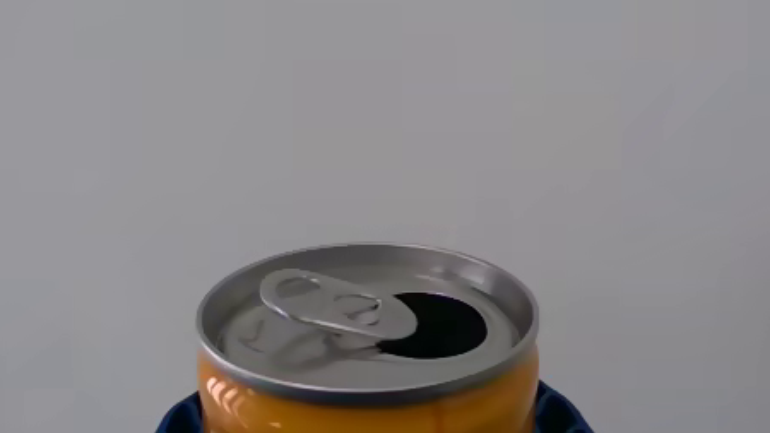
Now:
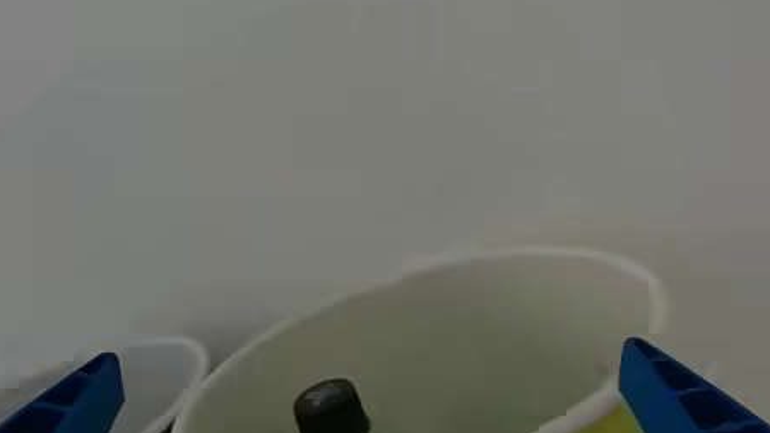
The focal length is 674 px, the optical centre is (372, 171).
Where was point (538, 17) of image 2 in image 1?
out of view
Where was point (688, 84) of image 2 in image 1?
out of view
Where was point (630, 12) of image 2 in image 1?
out of view
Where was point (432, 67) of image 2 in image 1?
out of view
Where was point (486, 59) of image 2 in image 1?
out of view
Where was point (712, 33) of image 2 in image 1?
out of view
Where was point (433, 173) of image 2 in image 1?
out of view
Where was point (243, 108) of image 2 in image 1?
out of view
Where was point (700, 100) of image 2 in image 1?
out of view
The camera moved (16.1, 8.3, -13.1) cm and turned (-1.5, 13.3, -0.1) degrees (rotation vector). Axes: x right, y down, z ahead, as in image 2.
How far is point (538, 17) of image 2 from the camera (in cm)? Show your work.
Same point in image 1: out of view, so can't triangulate
Depth ≈ 33.3 cm
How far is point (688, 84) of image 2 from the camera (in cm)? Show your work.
Same point in image 1: out of view, so can't triangulate
Depth ≈ 32.7 cm
